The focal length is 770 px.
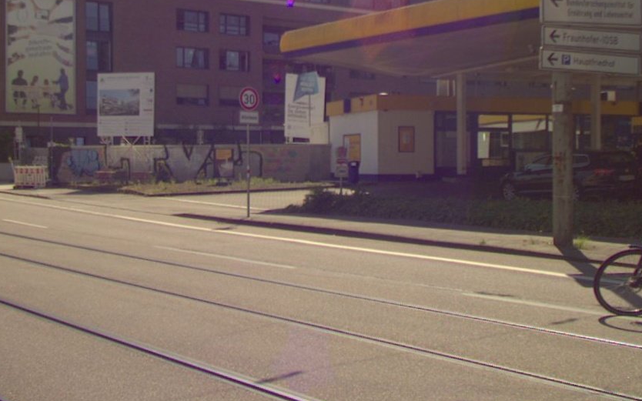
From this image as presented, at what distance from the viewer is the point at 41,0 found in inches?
2099

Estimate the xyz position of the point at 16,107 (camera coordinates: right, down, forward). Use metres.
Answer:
(-21.68, -6.40, 52.80)

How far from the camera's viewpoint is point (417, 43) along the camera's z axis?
23702 mm

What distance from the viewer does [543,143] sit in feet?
132

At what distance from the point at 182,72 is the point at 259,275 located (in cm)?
5172

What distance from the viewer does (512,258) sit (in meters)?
12.5

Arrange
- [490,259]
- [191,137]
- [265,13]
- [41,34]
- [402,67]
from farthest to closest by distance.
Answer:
[265,13]
[191,137]
[41,34]
[402,67]
[490,259]

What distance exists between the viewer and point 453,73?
105 feet

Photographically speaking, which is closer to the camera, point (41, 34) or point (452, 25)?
point (452, 25)

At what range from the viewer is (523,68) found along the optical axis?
30.7 meters

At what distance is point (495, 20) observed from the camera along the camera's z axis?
19813 millimetres

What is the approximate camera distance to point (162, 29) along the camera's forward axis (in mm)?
58684

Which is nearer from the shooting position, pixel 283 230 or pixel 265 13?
pixel 283 230

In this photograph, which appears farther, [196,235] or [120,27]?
[120,27]

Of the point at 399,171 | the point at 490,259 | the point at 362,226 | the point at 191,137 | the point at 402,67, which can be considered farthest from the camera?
the point at 191,137

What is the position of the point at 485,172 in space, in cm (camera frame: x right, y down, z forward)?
(695, -120, 3349)

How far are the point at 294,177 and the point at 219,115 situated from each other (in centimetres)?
2736

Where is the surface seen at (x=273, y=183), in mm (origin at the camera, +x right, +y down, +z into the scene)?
(-2075, -707, 32996)

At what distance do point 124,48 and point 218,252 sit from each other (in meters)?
48.0

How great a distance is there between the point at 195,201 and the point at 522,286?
20.7 metres

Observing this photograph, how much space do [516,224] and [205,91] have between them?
4723 cm

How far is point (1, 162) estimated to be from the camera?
50962 millimetres

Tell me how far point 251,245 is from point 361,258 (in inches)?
97.9
